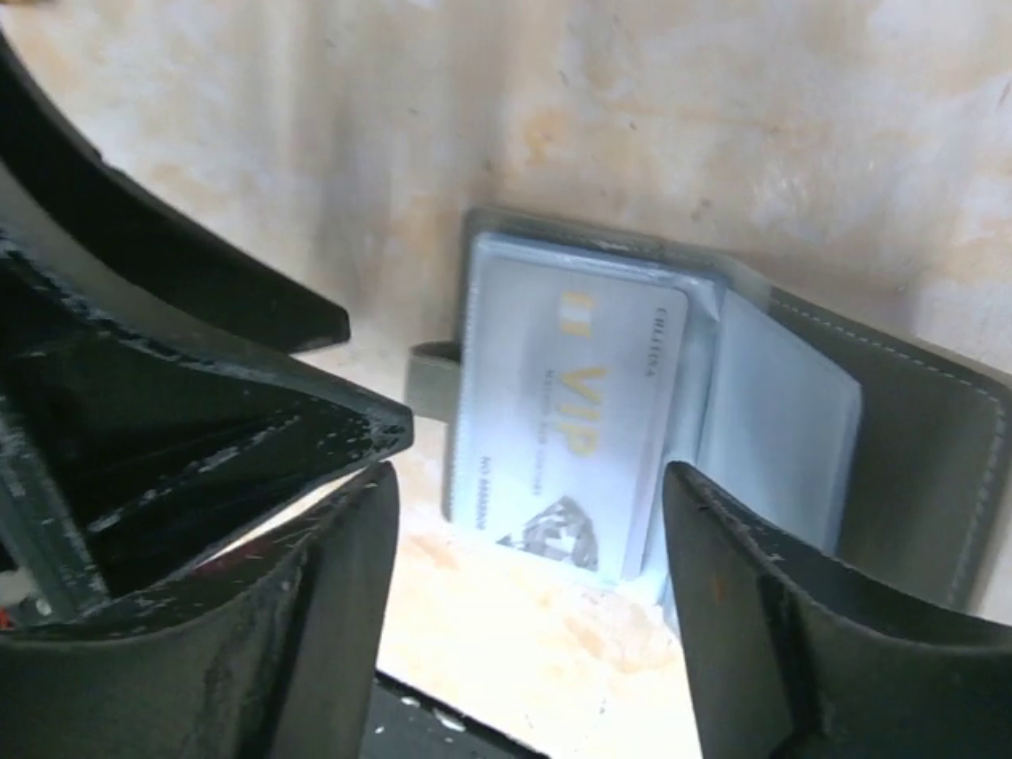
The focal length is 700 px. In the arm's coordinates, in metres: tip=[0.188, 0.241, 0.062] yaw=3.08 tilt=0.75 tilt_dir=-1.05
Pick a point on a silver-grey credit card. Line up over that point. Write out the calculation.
Silver-grey credit card: pixel (574, 332)
Going straight down, the gripper lands at: (602, 421)
Gap right in the picture ~ -0.007 m
Gap up in the picture ~ 0.024 m
Picture right, in the arm's axes = (cos(yaw), sin(yaw)) = (cos(3.08), sin(3.08)) = (-0.998, 0.062)
Picture up, in the arm's axes = (-sin(yaw), cos(yaw)) = (-0.062, -0.998)
Move = gap right * picture right + gap up * picture up = -0.007 * (-0.998, 0.062) + 0.024 * (-0.062, -0.998) = (0.005, -0.024) m
Goal = tip + move = (0.188, 0.241) + (0.005, -0.024) = (0.193, 0.217) m
Distance to move = sqrt(0.005**2 + (-0.024)**2) = 0.025 m
Lined up before the move (within 0.02 m)? 0.025 >= 0.02, so no
